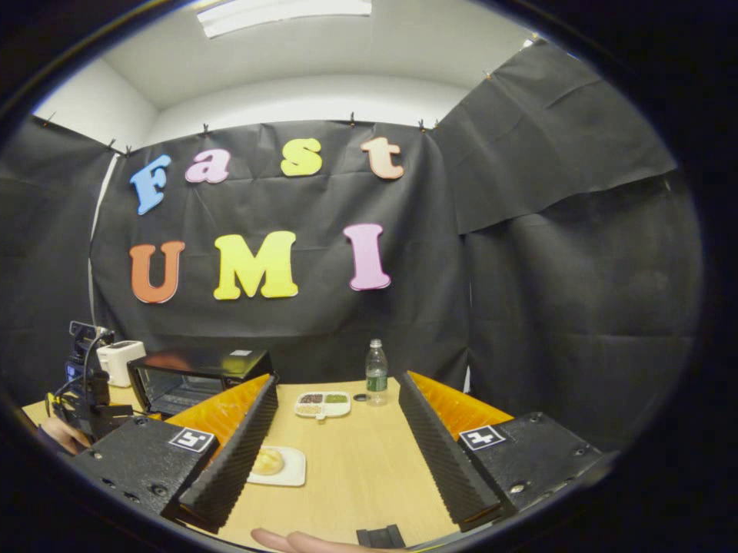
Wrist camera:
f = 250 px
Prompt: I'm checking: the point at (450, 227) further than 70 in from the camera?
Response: Nope

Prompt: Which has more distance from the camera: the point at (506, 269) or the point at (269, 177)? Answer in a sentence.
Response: For the point at (269, 177) versus the point at (506, 269), the deeper object is the point at (269, 177).

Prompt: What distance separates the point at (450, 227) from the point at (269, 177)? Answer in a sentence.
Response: distance from the point at (450, 227) to the point at (269, 177) is roughly 35.9 in

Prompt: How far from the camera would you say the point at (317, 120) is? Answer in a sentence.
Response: The camera sees the point at (317, 120) at a depth of 45.6 in.

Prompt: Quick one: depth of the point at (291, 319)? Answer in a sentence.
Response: Measured from the camera, the point at (291, 319) is 37.1 in away.

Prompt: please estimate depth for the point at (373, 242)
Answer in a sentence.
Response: The point at (373, 242) appears at a camera distance of 41.8 in.

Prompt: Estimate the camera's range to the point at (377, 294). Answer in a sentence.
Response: From the viewpoint of this photo, the point at (377, 294) is 40.6 in away.

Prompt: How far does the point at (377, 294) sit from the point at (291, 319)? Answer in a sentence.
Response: Measured in 3D, the distance from the point at (291, 319) to the point at (377, 294) is 14.6 in.

